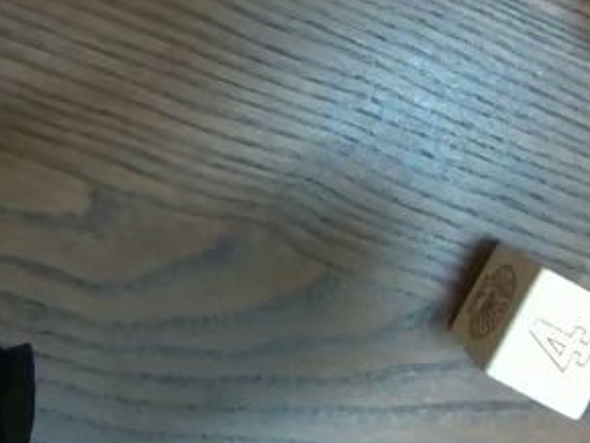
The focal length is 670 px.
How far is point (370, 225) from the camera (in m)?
0.186
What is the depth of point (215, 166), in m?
0.178
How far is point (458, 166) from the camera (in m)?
0.188
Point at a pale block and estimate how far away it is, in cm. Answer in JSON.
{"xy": [539, 329], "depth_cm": 16.2}
